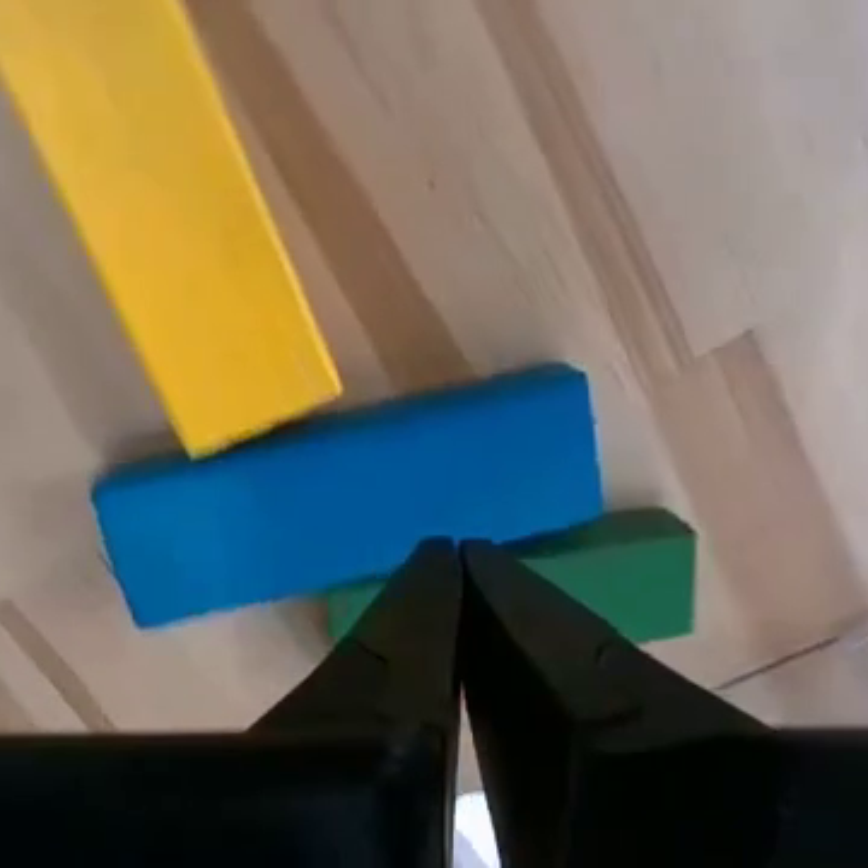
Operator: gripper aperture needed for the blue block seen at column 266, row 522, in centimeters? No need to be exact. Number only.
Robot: 3
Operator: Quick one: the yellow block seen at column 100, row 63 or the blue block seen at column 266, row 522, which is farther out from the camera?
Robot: blue block
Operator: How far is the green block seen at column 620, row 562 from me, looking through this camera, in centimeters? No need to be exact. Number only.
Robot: 16
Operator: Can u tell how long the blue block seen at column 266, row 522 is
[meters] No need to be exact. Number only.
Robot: 0.09
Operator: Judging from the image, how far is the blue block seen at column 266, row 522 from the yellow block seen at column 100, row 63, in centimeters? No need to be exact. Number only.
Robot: 8
